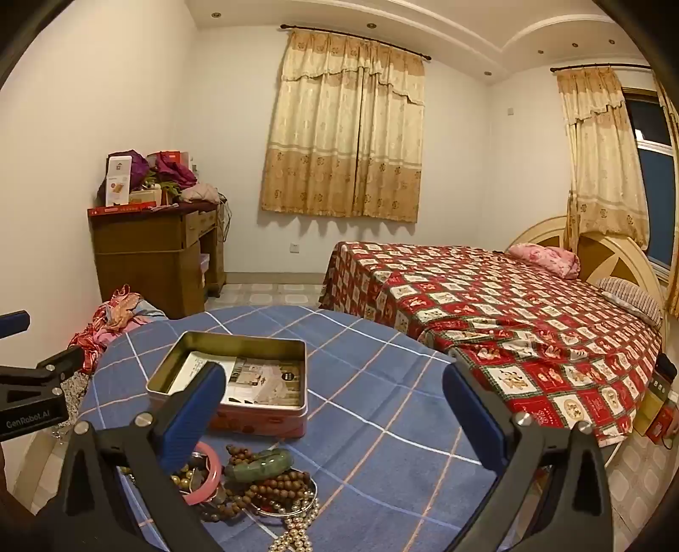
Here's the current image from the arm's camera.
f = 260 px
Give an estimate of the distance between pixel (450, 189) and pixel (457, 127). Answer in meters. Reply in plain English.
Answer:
They're about 0.76 meters apart.
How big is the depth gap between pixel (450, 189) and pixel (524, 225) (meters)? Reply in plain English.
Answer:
Approximately 0.47 meters.
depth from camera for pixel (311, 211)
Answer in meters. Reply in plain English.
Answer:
Close to 2.25 meters.
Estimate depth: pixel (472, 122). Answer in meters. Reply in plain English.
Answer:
I'd estimate 2.22 meters.
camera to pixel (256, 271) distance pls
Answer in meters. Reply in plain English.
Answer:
The depth is 2.44 meters.
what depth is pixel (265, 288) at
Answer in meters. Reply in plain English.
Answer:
2.37 meters.
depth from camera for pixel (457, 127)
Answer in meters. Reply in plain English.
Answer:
About 2.22 meters from the camera.
